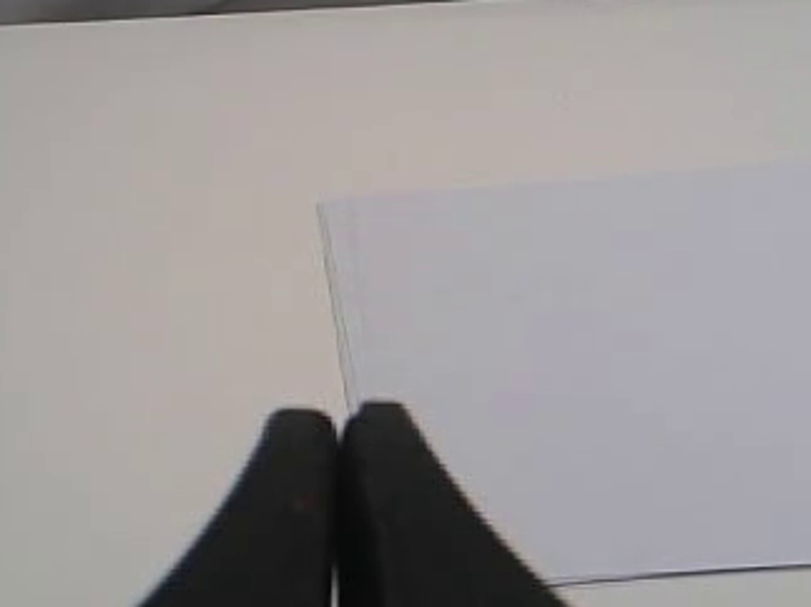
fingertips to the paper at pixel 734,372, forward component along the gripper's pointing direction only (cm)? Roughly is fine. 30 cm.
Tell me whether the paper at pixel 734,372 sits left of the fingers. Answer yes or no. No.
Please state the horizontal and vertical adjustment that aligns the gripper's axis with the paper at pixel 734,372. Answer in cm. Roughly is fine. 15 cm right, 14 cm down.
